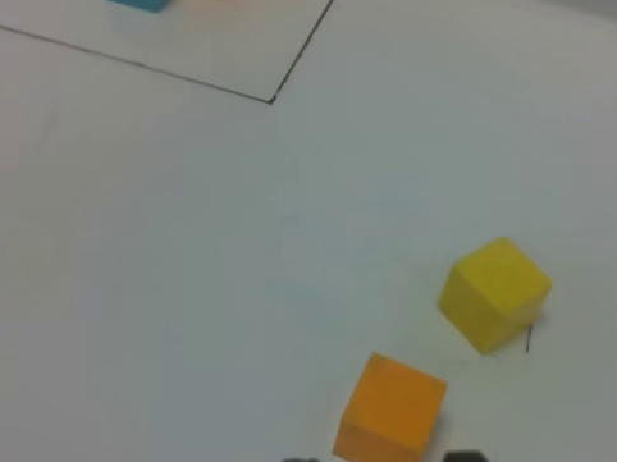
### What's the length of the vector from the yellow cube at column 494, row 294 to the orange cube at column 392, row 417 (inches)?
approximately 3.7 inches

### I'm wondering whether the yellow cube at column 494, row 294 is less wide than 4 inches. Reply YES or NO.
YES

